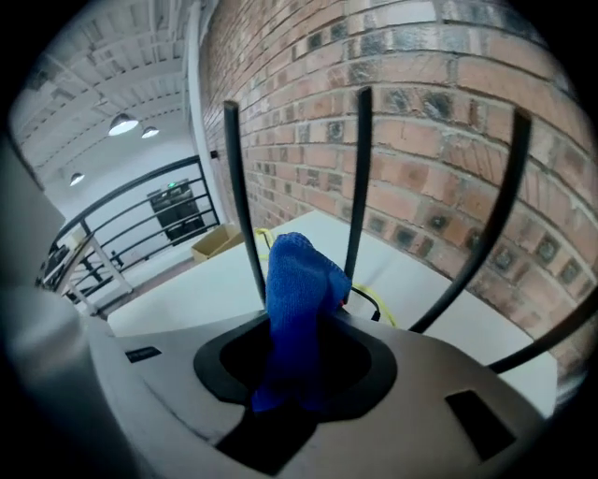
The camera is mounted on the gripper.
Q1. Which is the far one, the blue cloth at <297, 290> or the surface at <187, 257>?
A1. Farther: the surface at <187, 257>

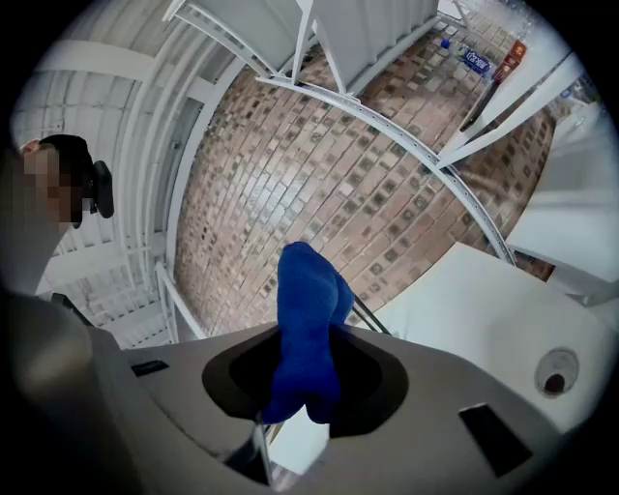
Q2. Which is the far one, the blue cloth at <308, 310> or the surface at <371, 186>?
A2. Farther: the surface at <371, 186>

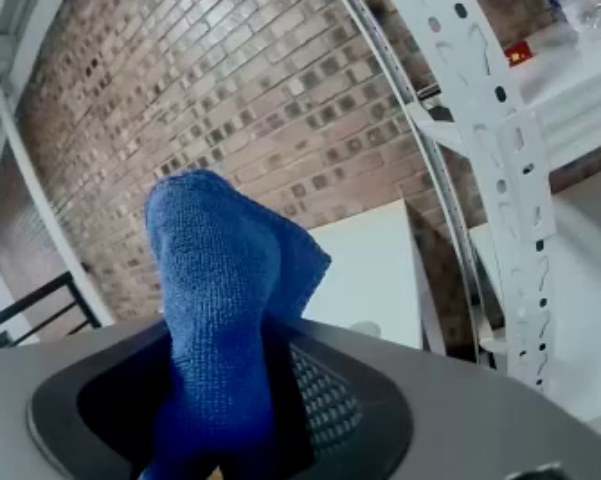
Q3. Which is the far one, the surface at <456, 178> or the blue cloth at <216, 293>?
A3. Farther: the surface at <456, 178>

